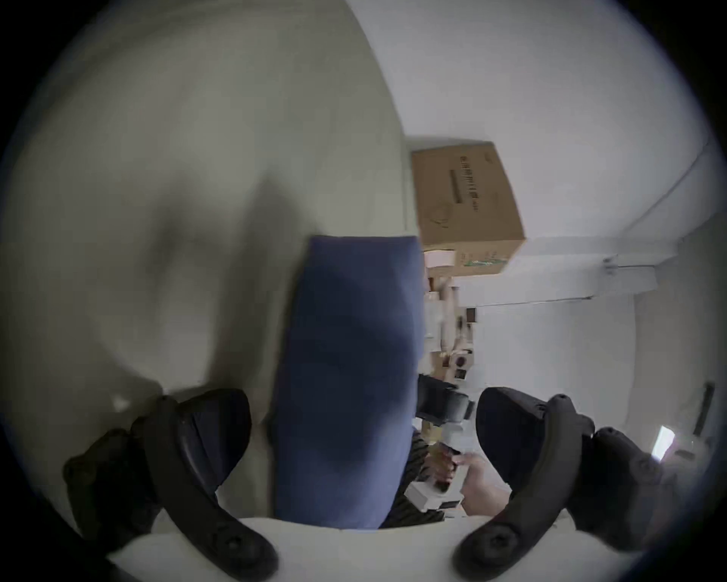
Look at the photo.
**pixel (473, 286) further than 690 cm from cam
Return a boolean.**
false

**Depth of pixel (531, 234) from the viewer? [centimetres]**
about 178.3 cm

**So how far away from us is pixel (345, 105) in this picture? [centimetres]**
about 16.7 cm

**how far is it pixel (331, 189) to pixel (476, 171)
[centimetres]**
about 107.2 cm

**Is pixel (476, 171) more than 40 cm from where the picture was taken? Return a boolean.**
true

